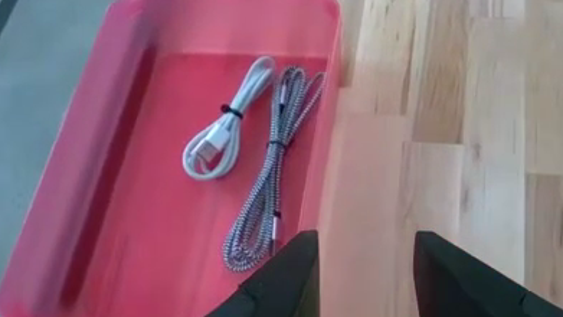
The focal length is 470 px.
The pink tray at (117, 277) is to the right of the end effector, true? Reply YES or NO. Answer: NO
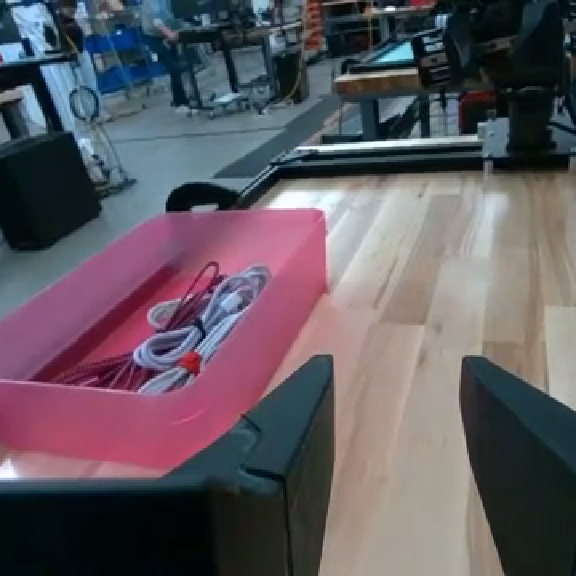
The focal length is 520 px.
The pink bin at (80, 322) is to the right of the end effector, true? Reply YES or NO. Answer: NO
